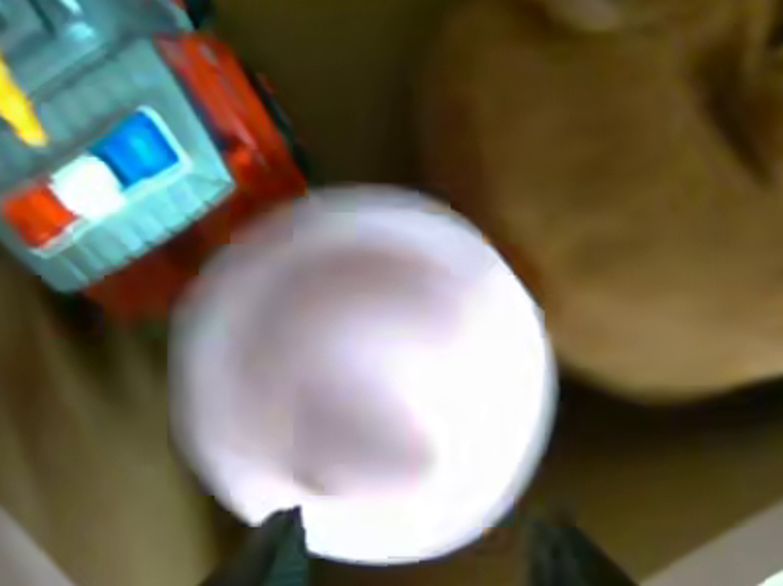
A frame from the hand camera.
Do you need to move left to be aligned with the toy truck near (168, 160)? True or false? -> True
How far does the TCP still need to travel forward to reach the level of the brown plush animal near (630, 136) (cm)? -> 4.9 centimeters
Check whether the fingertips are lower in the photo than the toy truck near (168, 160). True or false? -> True
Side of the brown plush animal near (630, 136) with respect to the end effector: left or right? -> Right
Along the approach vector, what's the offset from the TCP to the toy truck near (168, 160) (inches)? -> 1.3 inches
